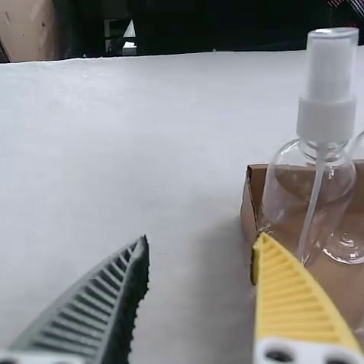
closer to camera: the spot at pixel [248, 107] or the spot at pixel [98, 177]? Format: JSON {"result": "spot at pixel [98, 177]"}
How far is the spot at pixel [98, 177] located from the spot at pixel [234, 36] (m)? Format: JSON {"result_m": 0.416}
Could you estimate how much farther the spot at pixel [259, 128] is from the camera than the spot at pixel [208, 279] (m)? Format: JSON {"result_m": 0.107}
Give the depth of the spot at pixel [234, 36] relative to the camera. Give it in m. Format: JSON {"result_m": 0.588}
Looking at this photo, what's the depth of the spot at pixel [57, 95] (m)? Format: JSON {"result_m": 0.374}
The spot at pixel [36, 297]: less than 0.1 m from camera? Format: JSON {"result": false}
